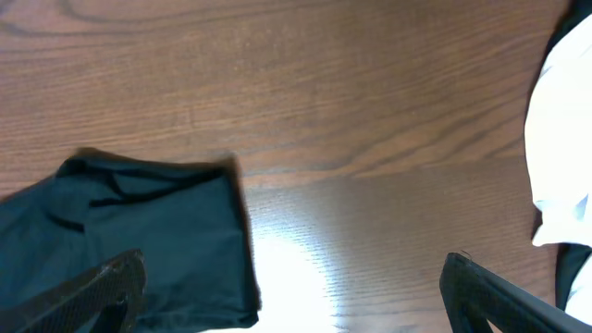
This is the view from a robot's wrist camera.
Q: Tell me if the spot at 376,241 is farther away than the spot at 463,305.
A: yep
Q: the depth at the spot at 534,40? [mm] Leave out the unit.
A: 307
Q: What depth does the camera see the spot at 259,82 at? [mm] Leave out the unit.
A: 335
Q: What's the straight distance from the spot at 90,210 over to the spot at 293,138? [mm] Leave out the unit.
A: 256
